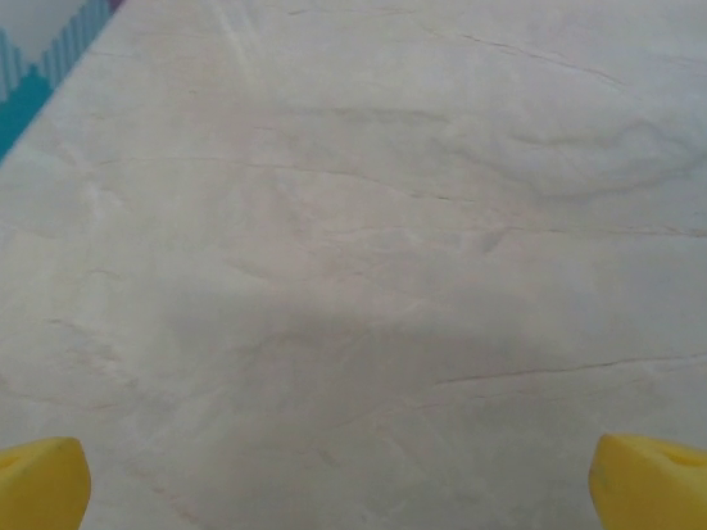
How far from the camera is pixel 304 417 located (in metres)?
0.156

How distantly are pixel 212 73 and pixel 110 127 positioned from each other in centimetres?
5.9

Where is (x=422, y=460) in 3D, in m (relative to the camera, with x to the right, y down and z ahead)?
(0.020, 0.055, 0.142)

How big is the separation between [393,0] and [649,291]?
0.189m

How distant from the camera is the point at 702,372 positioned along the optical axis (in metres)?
0.139

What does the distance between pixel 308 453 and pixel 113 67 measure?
25.0 centimetres

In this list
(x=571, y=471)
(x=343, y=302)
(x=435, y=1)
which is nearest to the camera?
(x=571, y=471)

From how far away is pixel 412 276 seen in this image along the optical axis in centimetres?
17.3

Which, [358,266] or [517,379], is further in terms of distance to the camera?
[358,266]

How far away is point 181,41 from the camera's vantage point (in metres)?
0.281

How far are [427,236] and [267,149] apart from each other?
3.39 inches

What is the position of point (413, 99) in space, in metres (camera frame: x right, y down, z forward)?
(0.026, -0.071, 0.217)

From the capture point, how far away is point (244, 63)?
258 millimetres

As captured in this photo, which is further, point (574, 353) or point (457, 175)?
point (457, 175)

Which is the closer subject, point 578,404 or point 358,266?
point 578,404

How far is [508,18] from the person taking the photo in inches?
9.10

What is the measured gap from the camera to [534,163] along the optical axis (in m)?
0.187

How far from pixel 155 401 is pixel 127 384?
0.014 meters

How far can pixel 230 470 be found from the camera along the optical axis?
0.152 meters

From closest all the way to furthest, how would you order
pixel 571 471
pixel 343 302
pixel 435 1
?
pixel 571 471
pixel 343 302
pixel 435 1

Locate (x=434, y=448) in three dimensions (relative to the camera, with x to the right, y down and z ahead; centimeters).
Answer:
(2.3, 5.2, 14.3)

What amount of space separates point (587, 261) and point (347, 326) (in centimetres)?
8.0

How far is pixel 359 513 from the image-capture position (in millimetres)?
138
